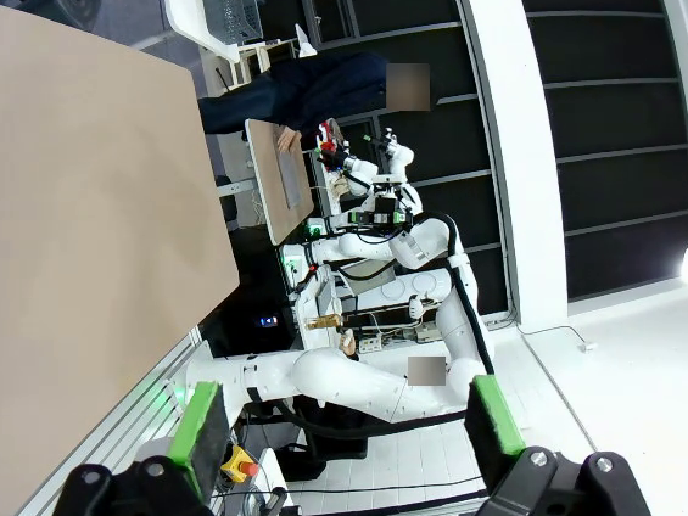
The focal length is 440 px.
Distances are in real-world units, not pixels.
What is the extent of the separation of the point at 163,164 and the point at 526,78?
164.16 inches

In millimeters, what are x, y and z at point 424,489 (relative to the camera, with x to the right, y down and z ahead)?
(549, 1584, 2705)

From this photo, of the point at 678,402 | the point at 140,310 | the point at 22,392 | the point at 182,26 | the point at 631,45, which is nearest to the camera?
the point at 22,392

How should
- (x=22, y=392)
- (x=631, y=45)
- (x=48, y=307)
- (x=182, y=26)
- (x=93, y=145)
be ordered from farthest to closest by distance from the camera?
(x=631, y=45)
(x=182, y=26)
(x=93, y=145)
(x=48, y=307)
(x=22, y=392)

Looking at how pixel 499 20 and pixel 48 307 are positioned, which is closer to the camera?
pixel 48 307

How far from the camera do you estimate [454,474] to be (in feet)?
8.962

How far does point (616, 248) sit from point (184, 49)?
15.766 ft

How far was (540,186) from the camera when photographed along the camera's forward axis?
421.9 cm

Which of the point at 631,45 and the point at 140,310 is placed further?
the point at 631,45

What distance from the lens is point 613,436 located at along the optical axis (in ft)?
8.551

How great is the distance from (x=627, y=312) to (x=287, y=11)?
16.383 feet

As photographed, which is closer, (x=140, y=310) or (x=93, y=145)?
(x=93, y=145)

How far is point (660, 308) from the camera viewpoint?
3910 mm

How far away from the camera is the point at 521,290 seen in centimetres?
449.4

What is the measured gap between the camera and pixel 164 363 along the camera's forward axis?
0.941 metres

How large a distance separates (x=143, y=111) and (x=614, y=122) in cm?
485.1

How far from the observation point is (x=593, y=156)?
4.195 m

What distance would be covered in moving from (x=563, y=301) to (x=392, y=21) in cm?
357.2

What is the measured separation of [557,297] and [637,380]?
1533 millimetres

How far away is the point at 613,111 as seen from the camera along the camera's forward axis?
404.3 centimetres

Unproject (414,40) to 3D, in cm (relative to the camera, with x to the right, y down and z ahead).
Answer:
(74.7, -232.0, 429.0)

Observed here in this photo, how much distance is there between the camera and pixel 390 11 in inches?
167.29

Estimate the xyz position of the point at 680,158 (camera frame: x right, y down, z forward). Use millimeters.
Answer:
(3933, -1196, 4031)
